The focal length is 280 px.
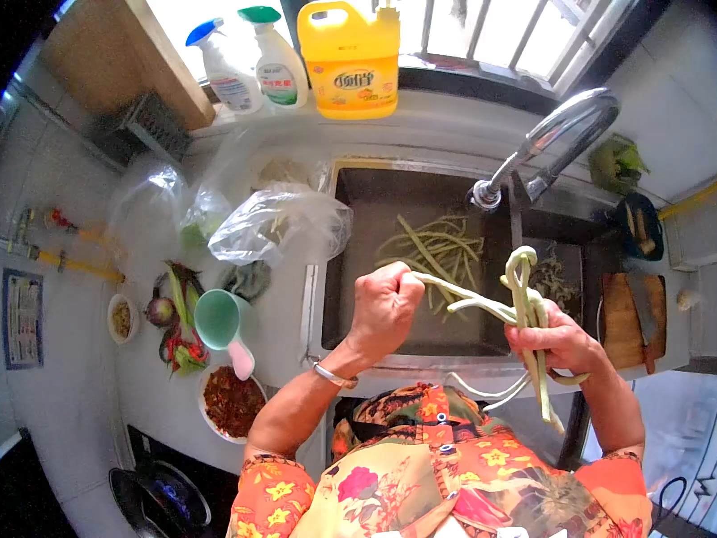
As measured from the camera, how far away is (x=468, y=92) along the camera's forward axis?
1.510ft

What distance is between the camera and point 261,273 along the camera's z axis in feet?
1.647

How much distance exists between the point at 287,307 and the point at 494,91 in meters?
0.621

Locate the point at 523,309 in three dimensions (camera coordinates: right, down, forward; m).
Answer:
(0.159, 0.038, 0.233)

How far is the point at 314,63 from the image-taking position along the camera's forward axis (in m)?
0.324

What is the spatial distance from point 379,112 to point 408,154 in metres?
0.126

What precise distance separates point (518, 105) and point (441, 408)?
0.605 meters

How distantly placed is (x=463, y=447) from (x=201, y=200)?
1.839 ft

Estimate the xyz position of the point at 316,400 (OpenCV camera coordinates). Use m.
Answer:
(-0.048, 0.141, 0.274)

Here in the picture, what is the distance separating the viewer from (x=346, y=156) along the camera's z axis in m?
0.541

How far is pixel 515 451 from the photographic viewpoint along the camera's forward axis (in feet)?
0.650

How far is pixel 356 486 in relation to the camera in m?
0.187

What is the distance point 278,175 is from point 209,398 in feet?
1.573

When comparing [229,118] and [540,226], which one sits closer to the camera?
[229,118]

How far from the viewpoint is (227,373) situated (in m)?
0.473

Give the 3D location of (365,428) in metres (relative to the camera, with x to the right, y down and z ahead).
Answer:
(0.007, 0.236, 0.363)

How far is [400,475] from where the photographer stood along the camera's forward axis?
199 mm

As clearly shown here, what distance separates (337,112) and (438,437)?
51.8 centimetres

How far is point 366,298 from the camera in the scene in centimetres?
27.5
